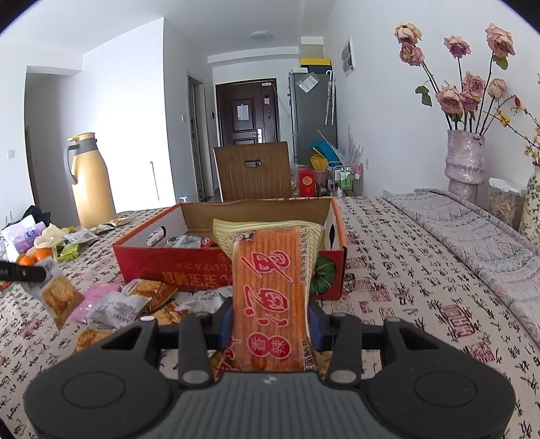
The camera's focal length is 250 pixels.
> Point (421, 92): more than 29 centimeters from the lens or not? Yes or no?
Yes.
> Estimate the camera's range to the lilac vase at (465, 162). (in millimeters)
Approximately 502 millimeters.
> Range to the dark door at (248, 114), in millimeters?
Approximately 4249 millimeters.
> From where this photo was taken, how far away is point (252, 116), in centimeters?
Approximately 426.0 centimeters.
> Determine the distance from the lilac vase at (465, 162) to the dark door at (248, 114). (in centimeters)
Approximately 444.1 centimeters.
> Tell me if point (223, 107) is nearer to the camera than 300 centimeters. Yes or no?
No.
